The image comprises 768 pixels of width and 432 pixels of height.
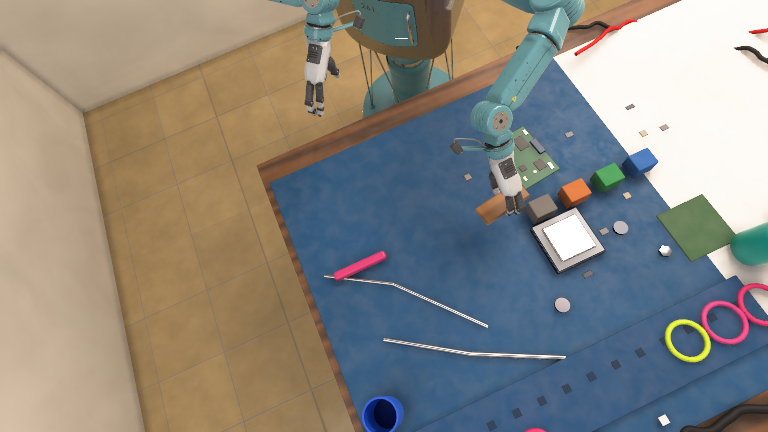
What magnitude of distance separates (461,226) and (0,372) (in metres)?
1.438

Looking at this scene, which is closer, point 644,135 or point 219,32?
point 644,135

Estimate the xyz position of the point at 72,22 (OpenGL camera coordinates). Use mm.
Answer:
(-1449, 900, -2070)

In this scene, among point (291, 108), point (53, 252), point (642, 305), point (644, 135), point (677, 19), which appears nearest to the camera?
point (642, 305)

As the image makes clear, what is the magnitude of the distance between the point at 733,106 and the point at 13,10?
274.0 centimetres

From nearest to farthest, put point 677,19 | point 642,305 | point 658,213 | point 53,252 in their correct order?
1. point 642,305
2. point 658,213
3. point 677,19
4. point 53,252

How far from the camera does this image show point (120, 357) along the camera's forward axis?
6.236ft

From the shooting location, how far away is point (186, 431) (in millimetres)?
1827

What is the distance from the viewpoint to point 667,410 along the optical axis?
39.54 inches

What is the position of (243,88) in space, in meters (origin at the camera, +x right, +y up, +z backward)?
(-0.774, 0.702, -2.451)

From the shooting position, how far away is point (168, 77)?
254.0cm

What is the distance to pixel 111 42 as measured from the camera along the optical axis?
2228 millimetres

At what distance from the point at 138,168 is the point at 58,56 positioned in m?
0.633

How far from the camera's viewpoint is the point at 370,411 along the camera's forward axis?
1010 millimetres

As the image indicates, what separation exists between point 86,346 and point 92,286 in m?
0.300

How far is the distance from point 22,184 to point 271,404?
1338 mm

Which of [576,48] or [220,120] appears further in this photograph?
[220,120]

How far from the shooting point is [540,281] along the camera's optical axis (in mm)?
1140

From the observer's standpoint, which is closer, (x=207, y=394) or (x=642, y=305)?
(x=642, y=305)

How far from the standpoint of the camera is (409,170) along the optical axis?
129.7 cm

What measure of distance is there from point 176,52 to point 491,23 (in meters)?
1.726

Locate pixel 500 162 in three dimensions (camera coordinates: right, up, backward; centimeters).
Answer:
(25.6, 11.8, -97.9)

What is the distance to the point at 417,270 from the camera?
1.185m
